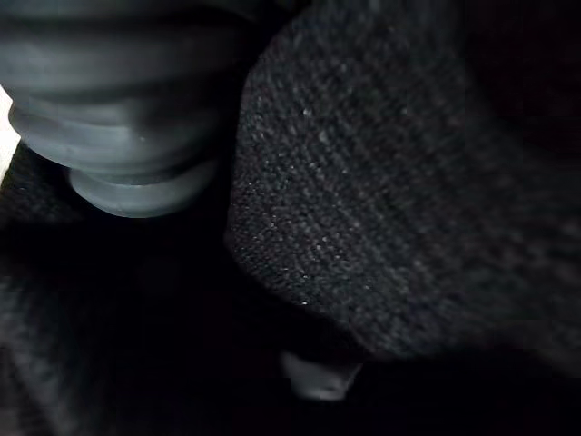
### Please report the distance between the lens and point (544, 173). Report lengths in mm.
Approx. 34 millimeters.

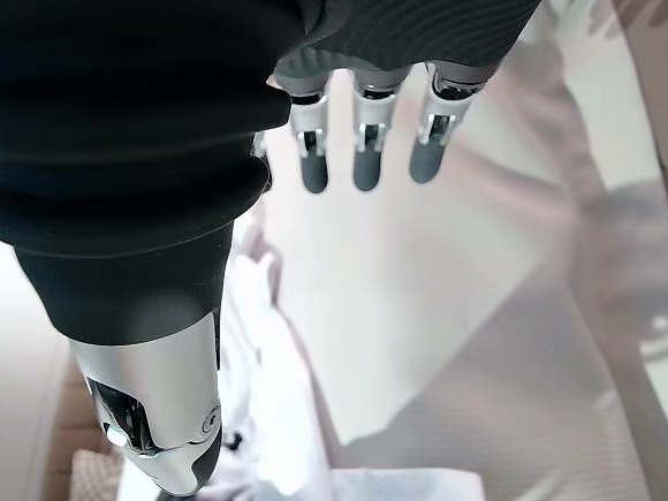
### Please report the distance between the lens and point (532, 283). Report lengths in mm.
Approx. 263 millimeters.

